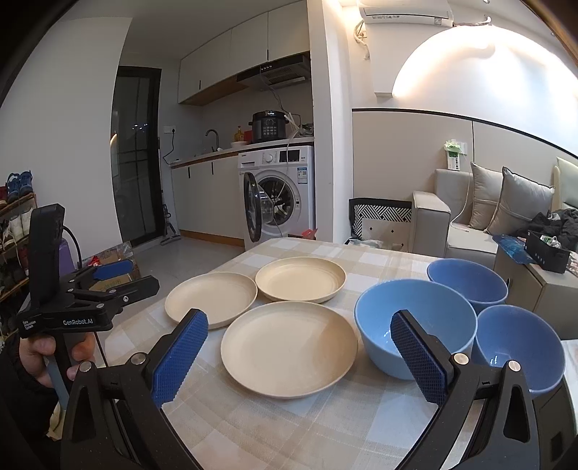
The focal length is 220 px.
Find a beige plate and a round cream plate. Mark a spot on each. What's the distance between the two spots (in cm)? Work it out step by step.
Beige plate: pixel (284, 350), depth: about 30.4 cm
Round cream plate: pixel (307, 280), depth: about 51.0 cm
Gap across the image: about 8.9 cm
Depth gap = 51.0 - 30.4 = 20.6 cm
Straight-line distance = sqrt(gap across the image^2 + depth gap^2) = sqrt(8.9^2 + 20.6^2) = 22.4 cm
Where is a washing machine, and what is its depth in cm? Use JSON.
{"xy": [275, 178], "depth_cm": 147.9}
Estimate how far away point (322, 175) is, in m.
1.372
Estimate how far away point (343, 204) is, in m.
1.608
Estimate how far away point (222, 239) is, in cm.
210.8
